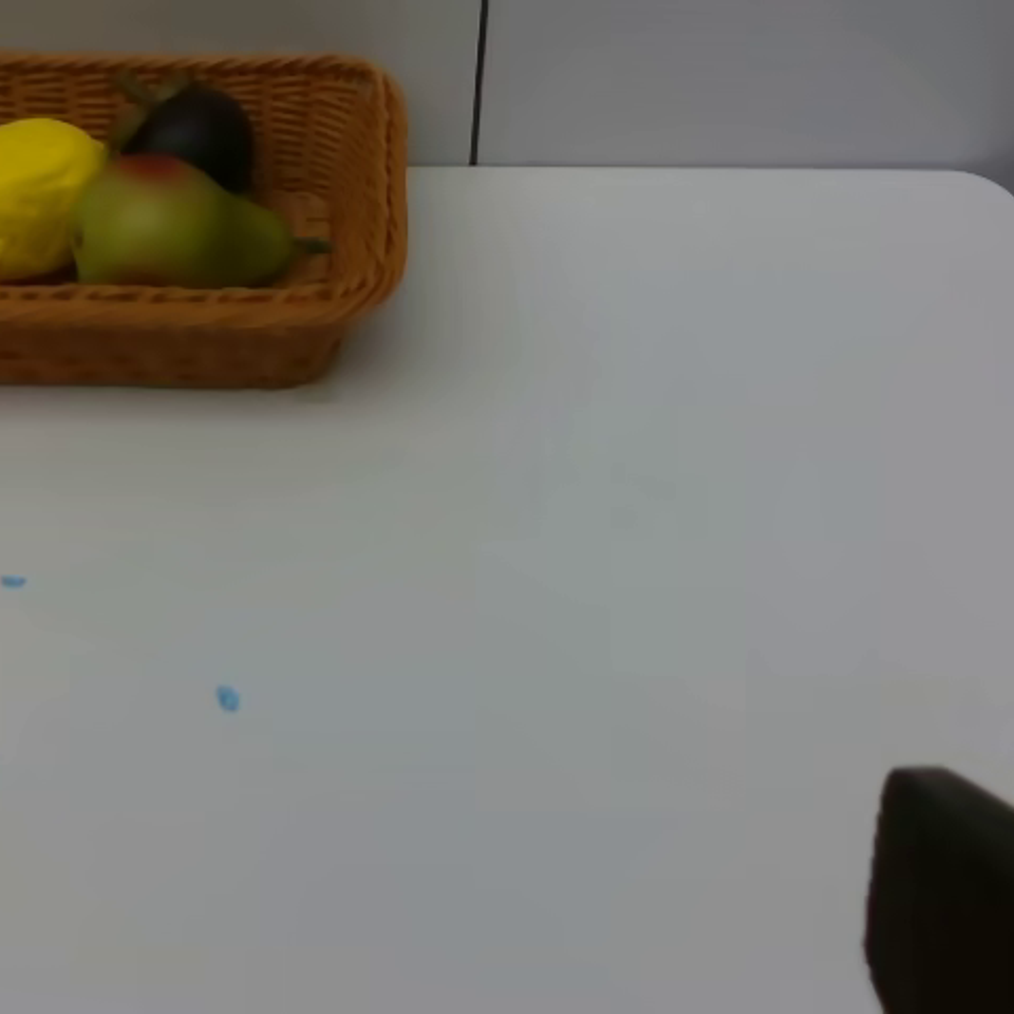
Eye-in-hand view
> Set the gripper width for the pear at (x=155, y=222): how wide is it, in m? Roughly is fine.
Looks like 0.05 m.
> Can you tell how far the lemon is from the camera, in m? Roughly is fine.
Maybe 0.53 m.
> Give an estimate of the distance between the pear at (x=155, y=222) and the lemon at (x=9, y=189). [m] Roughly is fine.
They're about 0.07 m apart.
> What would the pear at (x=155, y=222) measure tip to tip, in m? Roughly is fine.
close to 0.09 m
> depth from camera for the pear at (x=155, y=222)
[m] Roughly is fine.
The pear at (x=155, y=222) sits about 0.51 m away.
